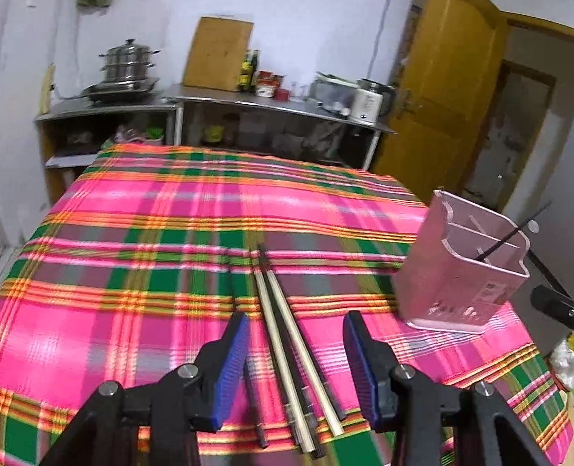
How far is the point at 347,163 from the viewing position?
1697 mm

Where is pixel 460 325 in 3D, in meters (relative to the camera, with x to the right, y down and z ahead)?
(0.226, 0.118, 0.293)

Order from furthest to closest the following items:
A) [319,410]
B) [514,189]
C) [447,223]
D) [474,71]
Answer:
[514,189] → [474,71] → [447,223] → [319,410]

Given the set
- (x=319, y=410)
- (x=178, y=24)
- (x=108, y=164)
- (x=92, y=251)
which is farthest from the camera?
(x=178, y=24)

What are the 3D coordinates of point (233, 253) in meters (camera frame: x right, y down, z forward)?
(-0.065, 0.024, 0.333)

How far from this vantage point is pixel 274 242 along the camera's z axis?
36.5cm

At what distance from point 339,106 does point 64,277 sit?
1.51 m

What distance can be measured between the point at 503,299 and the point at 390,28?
1865 millimetres

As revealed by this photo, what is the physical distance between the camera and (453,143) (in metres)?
1.62

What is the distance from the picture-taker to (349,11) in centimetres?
127.2

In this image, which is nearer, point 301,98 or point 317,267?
point 317,267

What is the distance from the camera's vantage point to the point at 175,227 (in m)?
0.35

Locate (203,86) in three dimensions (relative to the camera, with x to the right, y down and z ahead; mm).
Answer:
(-465, -818, 1344)

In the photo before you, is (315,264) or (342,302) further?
(315,264)

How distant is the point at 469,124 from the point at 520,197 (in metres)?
1.33

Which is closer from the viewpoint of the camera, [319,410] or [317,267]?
[319,410]

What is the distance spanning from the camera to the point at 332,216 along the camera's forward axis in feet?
1.50

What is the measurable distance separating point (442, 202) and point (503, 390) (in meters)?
0.25

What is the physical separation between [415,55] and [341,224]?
1396mm

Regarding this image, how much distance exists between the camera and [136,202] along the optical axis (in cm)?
37.5

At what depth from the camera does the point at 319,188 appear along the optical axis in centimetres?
53.8

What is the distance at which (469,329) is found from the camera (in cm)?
29.5

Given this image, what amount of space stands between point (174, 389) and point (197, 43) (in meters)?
1.65
